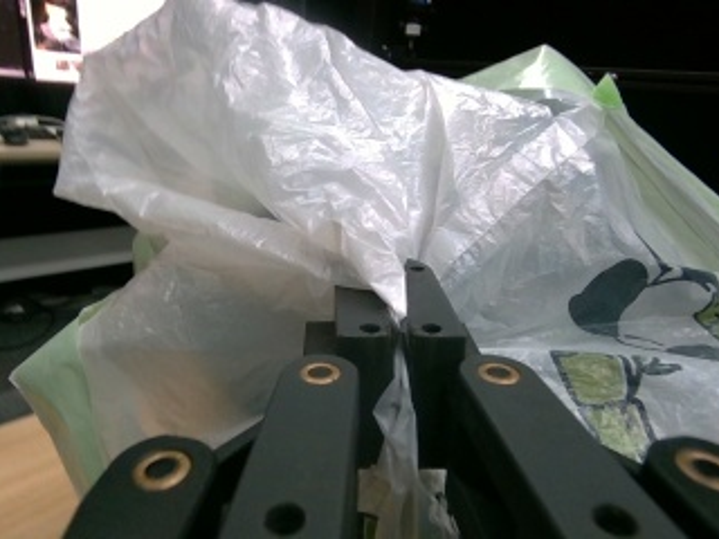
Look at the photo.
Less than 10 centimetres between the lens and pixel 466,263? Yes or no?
no

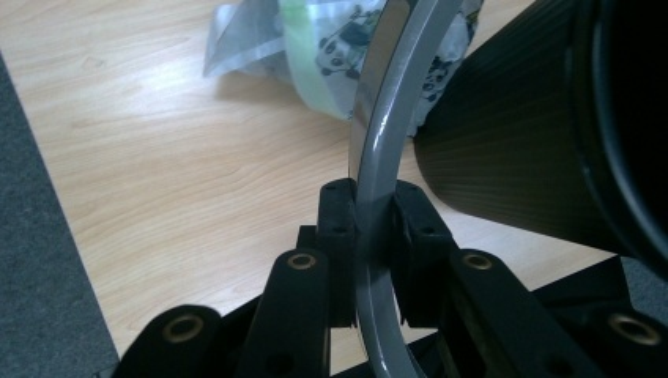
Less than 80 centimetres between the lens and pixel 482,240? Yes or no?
yes

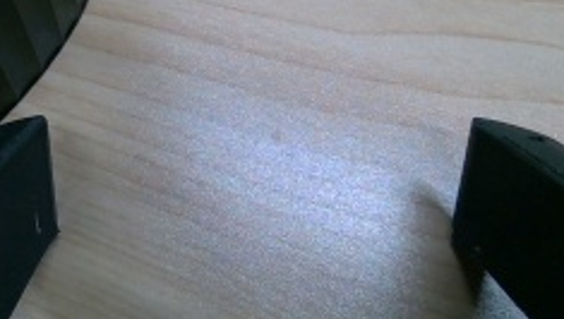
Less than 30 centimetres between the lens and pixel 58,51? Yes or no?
yes

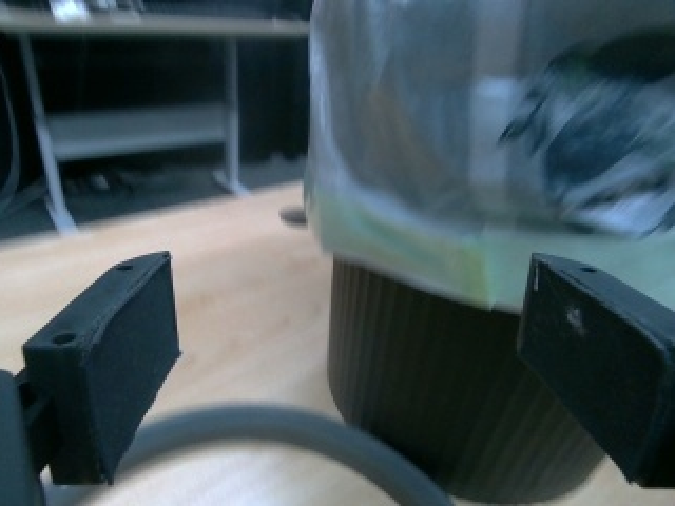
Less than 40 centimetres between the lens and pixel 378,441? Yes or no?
yes

